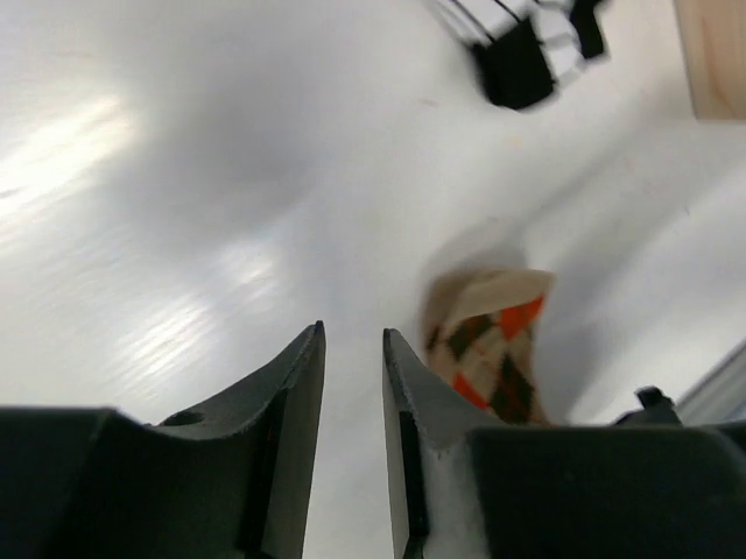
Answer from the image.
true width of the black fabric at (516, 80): 3cm
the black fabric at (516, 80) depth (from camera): 22cm
